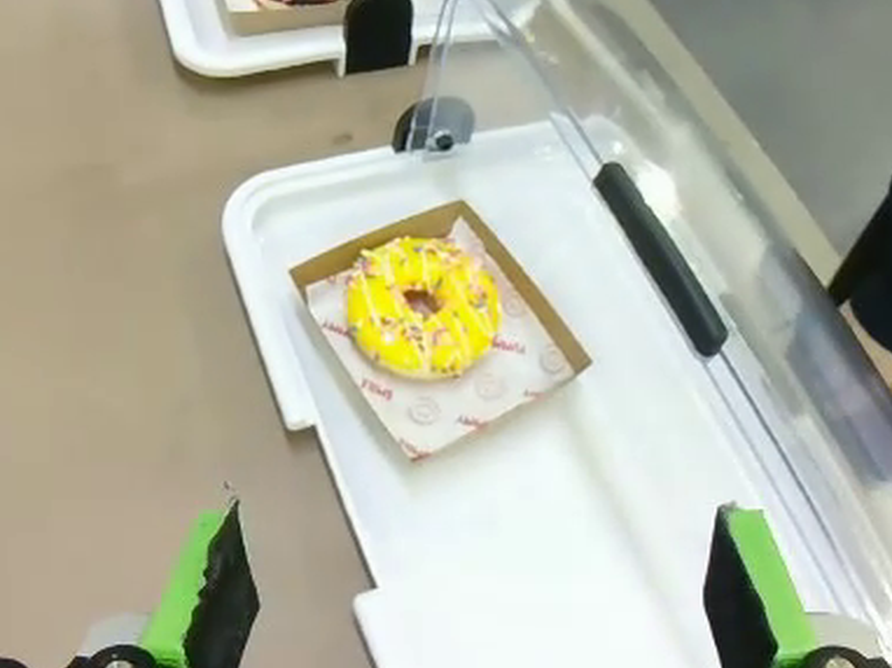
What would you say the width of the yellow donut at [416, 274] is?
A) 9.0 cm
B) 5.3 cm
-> A) 9.0 cm
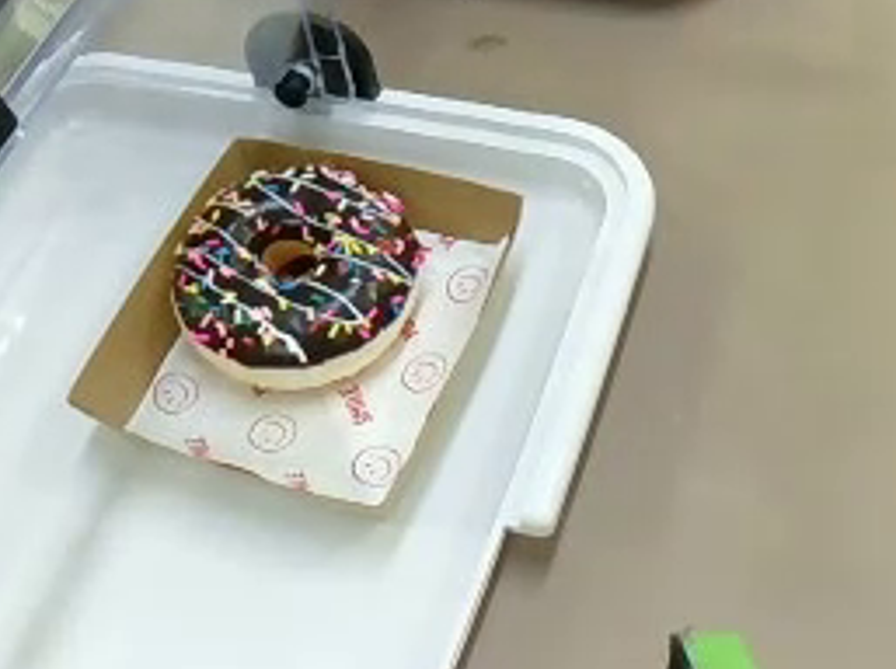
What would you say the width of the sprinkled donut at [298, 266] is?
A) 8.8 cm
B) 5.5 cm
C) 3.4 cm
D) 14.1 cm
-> A) 8.8 cm
